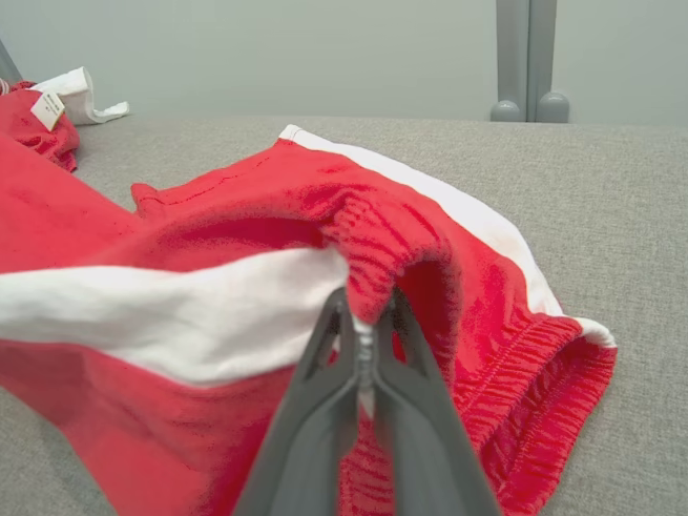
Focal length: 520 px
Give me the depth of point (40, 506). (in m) 0.206 m
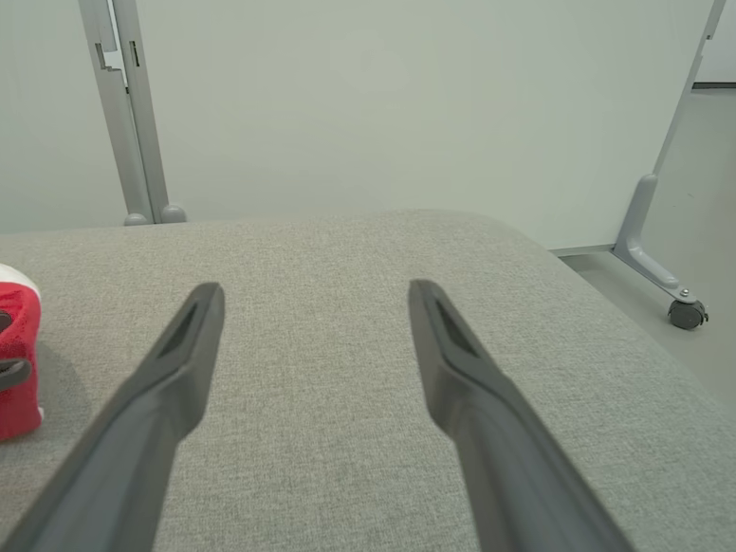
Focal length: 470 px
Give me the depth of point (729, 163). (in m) 1.823 m
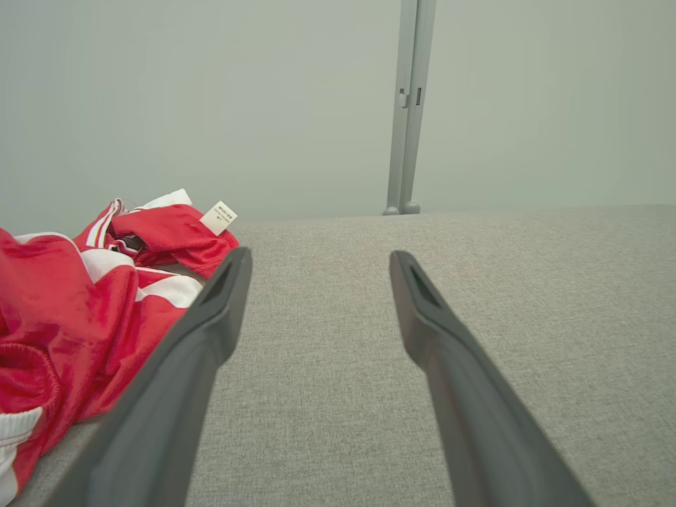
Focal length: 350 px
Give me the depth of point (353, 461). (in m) 0.195 m
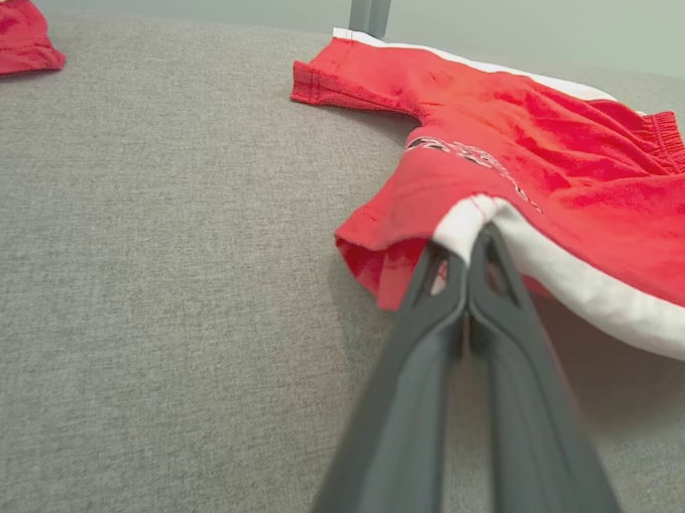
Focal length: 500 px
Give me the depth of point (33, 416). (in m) 0.176 m
